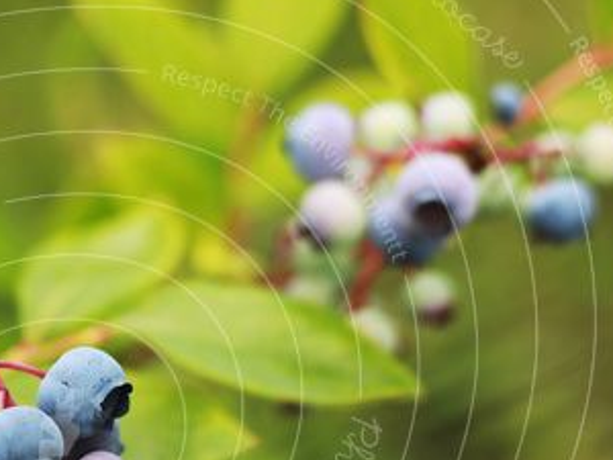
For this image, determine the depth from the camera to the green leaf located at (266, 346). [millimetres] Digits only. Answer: 319
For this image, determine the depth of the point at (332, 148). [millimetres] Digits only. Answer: 333
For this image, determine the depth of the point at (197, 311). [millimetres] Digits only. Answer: 320
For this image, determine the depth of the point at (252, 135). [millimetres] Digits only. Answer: 378
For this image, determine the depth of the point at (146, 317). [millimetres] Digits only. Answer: 319
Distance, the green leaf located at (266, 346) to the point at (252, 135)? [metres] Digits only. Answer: 0.072
